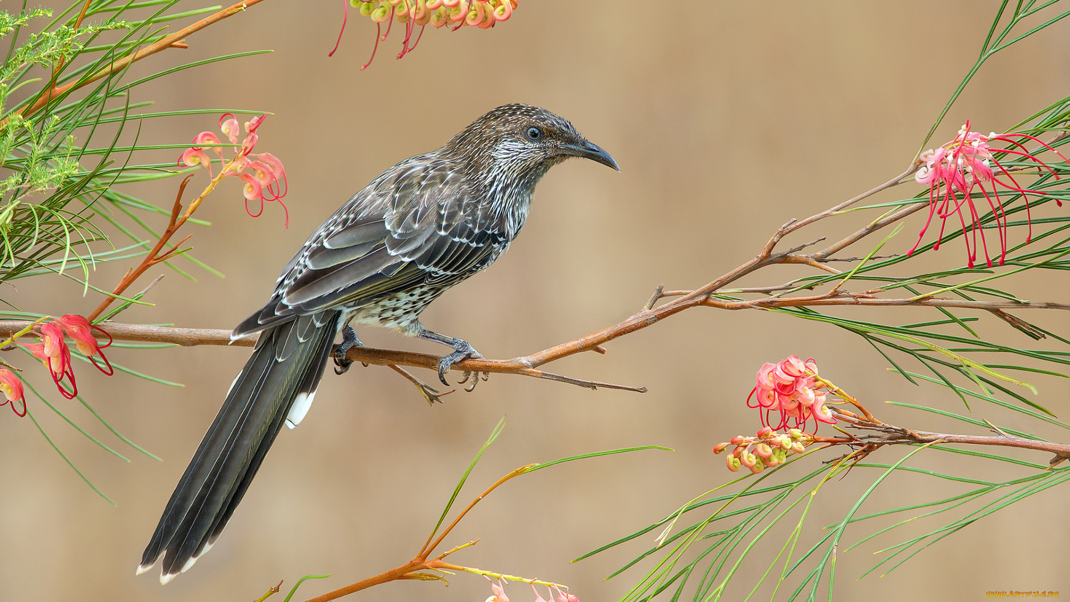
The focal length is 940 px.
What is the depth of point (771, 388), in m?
0.26
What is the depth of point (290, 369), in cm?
32.5
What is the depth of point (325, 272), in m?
0.34
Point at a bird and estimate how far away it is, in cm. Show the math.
Pixel: (364, 288)
Edges: (137, 571), (539, 108)
Apparent size = √((539 - 137)² + (571 - 108)²) = 613 px
Real size ≈ 23.5 cm
Distance = focal length · real size / apparent size = 940 · 23.5 / 613 = 36.0 cm
